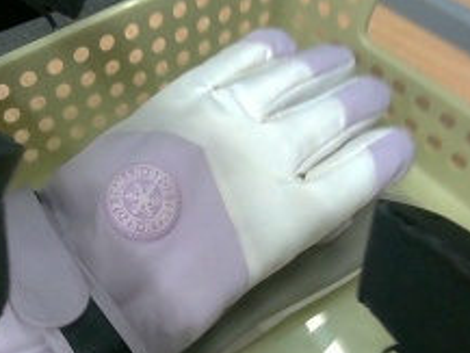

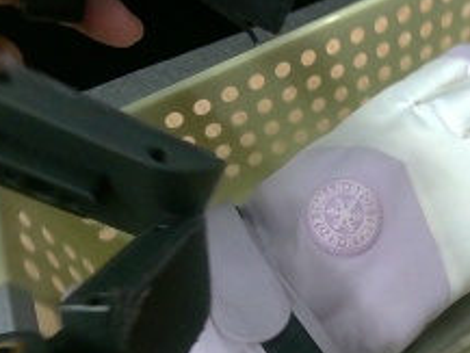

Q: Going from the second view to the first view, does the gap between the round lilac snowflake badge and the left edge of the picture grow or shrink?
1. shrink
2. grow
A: 1. shrink
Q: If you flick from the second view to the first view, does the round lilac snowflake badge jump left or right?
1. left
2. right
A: 1. left
